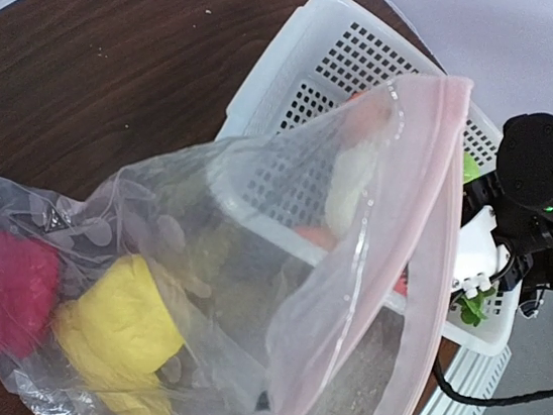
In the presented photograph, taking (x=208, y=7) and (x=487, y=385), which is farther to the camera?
(x=487, y=385)

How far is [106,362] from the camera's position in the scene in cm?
20.4

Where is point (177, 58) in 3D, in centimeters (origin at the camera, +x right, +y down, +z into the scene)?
(-10.5, -16.0, 32.8)

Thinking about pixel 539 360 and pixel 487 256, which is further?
pixel 539 360

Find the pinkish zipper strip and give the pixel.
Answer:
[418, 210]

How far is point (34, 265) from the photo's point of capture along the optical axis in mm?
217

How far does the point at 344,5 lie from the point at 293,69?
8.6cm

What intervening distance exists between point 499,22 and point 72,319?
27.27 inches

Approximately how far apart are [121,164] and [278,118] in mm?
164

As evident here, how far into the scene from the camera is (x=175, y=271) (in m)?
0.24

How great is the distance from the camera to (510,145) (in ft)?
0.56

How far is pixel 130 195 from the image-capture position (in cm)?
27.3

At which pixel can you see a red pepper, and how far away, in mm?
(9, 287), 202 mm

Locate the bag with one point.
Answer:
(246,281)

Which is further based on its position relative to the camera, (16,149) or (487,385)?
(487,385)

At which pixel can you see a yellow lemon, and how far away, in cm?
(120,326), 20.1 cm

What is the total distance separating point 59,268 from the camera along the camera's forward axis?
9.16 inches

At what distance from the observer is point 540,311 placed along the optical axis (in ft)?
1.61

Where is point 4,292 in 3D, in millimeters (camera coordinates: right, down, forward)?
(-212, 62, 200)

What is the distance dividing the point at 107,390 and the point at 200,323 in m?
0.10

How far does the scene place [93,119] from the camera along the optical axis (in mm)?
281
